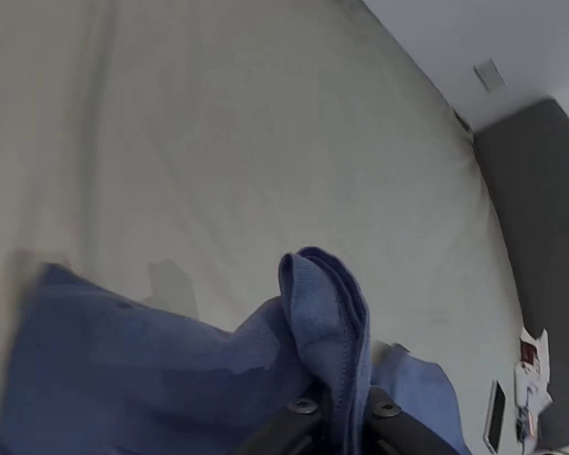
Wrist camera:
<question>The point at (121, 271) is how far from the camera?</question>
<answer>Roughly 7.5 inches from the viewpoint.</answer>
<question>Report the depth value at the point at (526, 210).</question>
<answer>It's about 38.4 inches away.</answer>
<question>Tell me the distance between the camera and the point at (215, 92).</question>
<answer>Depth: 12.3 inches.</answer>
<question>Guess how far the point at (547, 396) is from the lens.</question>
<answer>Approximately 24.9 inches.</answer>
<question>Where along the depth axis is the point at (507, 11), counting from the camera?</question>
<answer>34.0 inches.</answer>
<question>Which is the far one, the point at (514, 8) or the point at (462, 129)?</question>
<answer>The farther one is the point at (462, 129).</answer>
